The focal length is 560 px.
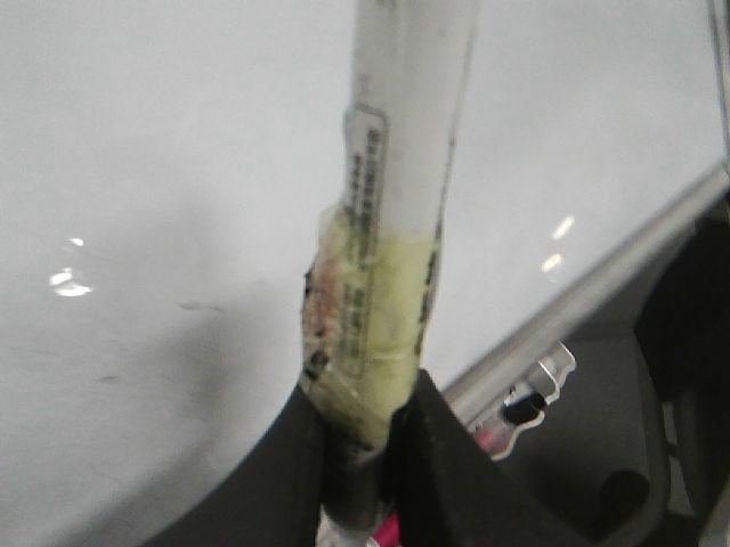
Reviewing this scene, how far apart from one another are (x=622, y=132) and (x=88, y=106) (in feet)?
0.895

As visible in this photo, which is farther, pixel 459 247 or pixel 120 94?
pixel 459 247

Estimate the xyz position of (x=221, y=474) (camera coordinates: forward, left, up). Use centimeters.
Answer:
(16.2, 4.1, -6.4)

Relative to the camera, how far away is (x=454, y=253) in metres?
0.224

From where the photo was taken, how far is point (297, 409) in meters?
0.093

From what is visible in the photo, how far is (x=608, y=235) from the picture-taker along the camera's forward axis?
30.2 cm

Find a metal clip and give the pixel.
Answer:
[536,389]

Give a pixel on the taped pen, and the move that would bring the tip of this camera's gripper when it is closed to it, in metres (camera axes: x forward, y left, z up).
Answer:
(400, 171), offset (-0.043, -0.005, 0.043)

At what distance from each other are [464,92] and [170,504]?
0.176 metres

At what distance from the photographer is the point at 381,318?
0.083 m

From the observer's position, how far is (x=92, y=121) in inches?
5.34

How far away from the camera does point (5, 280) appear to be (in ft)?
0.411

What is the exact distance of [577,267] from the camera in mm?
283

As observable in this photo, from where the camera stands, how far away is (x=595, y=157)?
294mm

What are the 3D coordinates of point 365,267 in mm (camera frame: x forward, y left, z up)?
(80, 0, -2)

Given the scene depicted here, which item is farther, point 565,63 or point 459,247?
point 565,63

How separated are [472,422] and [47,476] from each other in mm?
152

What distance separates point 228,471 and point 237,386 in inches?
0.95

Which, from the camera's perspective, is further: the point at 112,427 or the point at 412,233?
the point at 112,427
